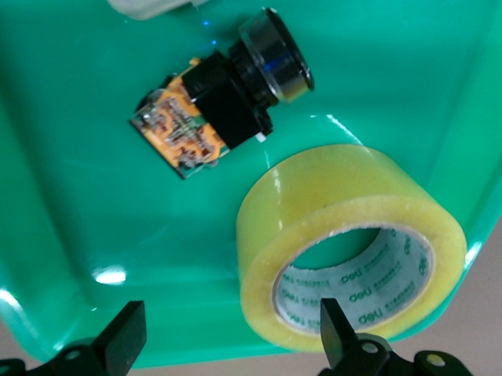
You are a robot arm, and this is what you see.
Which way should the camera pan to bring the tape near (333, 191) to the centre of the view, right or left? Right.
Would shifting the gripper to the left, as the camera sees it, shrink its sideways misalignment with the tape near (333, 191)? No.
